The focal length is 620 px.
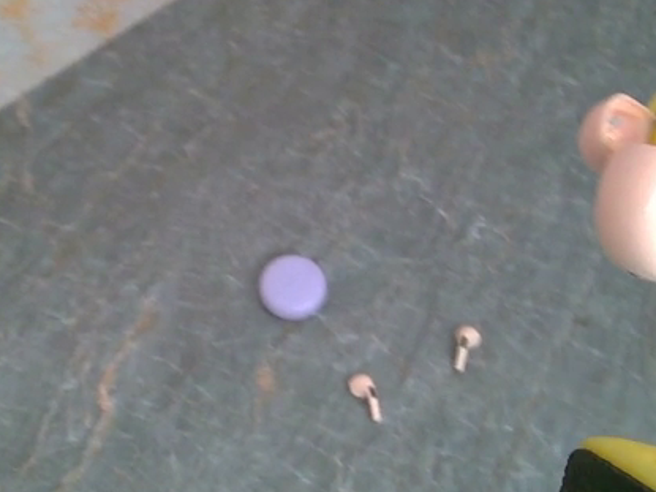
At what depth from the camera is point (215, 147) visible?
20.73 inches

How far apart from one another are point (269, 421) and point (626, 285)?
0.289 metres

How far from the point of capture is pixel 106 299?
0.455 m

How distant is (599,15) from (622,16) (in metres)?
0.021

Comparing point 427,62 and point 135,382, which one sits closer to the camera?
point 135,382

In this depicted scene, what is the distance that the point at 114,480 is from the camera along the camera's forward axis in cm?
39.9

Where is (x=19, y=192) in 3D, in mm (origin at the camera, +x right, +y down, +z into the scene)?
(-256, -45, 490)

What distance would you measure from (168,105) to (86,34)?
108mm

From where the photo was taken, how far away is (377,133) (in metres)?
0.547

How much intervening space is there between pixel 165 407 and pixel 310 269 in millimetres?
142

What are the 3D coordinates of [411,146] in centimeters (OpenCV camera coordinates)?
(7.0, -8.6, 54.4)

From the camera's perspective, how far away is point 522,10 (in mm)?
631

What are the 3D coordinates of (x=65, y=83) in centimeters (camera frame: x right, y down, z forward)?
(-24.2, -15.1, 54.6)

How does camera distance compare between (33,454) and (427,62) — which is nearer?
(33,454)

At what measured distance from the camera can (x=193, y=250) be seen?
48.1 centimetres

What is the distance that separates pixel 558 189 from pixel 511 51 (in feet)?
0.503

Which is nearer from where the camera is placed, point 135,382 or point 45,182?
point 135,382

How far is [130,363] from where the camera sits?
17.13 inches

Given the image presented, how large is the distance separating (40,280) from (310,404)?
8.87 inches

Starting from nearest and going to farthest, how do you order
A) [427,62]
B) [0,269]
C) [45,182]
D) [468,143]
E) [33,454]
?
[33,454] → [0,269] → [45,182] → [468,143] → [427,62]

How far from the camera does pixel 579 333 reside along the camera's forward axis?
1.570ft

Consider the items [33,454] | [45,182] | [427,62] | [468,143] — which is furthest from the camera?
[427,62]

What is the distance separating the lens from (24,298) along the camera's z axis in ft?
1.473
